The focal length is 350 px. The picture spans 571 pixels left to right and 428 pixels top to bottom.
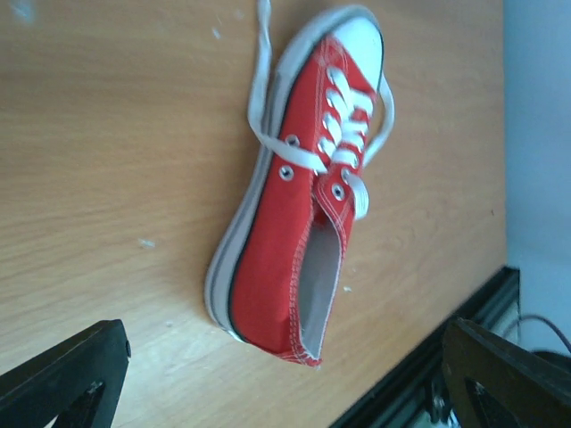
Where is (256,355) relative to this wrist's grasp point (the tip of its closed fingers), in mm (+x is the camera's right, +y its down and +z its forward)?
(-19, 67, 158)

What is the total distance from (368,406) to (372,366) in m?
0.040

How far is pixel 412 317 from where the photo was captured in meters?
0.412

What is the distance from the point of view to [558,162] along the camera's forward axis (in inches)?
24.32

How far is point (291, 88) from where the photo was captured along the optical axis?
0.223 metres

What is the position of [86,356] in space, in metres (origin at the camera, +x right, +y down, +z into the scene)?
(-0.043, 0.031, 0.076)

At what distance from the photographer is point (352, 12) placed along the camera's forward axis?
240 mm

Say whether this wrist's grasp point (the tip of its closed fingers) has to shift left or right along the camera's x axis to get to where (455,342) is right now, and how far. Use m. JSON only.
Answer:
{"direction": "right", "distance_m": 0.043}

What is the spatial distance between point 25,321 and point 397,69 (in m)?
0.375

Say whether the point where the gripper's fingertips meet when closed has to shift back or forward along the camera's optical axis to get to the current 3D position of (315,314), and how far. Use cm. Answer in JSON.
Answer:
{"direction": "forward", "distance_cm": 12.1}

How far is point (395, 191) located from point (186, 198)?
0.797 feet

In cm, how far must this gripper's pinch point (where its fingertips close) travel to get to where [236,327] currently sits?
11.7

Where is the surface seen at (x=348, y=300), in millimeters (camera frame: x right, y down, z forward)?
(62, 79, 325)

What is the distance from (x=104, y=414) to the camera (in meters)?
0.084

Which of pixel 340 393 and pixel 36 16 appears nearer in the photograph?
pixel 36 16

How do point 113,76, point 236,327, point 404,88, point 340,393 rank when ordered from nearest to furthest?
point 113,76, point 236,327, point 340,393, point 404,88

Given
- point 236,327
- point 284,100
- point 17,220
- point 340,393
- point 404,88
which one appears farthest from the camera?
point 404,88

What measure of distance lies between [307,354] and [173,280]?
88 millimetres

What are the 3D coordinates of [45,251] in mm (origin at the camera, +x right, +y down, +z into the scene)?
(-112, 17, 163)

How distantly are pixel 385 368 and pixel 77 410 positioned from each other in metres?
0.359

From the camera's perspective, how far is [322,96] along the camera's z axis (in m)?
0.222

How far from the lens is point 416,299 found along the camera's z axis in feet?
1.366

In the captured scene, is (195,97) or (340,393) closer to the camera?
(195,97)

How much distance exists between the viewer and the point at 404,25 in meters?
0.371

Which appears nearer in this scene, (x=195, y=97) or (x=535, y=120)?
(x=195, y=97)

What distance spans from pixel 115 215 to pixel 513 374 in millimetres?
180

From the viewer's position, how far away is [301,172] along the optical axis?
211 millimetres
